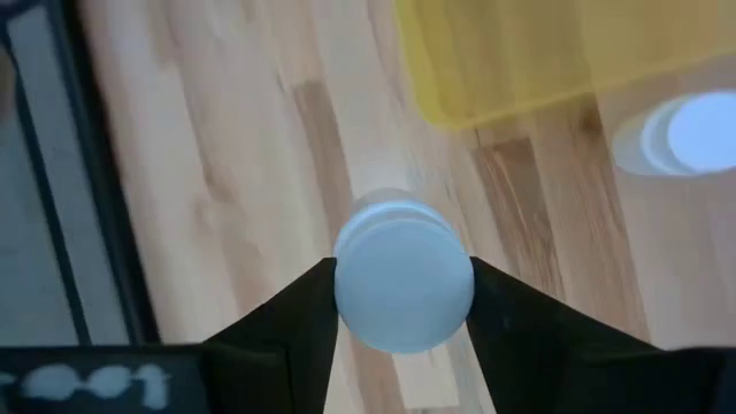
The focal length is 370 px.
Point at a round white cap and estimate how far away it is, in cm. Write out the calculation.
Pixel: (405, 268)
Edge pixels: (336, 277), (472, 277)
Apparent size = 472 − 336 = 136 px
Physical size ≈ 3.4 cm
Depth = focal length × physical size ÷ apparent size = 370 × 3.4 ÷ 136 = 9.2 cm
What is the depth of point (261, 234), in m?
0.315
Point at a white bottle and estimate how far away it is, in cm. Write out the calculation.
Pixel: (675, 142)
Edge pixels: (673, 99), (673, 175)
Apparent size = 175 − 99 = 76 px
Physical size ≈ 3.6 cm
Depth = focal length × physical size ÷ apparent size = 370 × 3.6 ÷ 76 = 17.5 cm
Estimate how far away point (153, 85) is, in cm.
33.4
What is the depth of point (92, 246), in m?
0.363
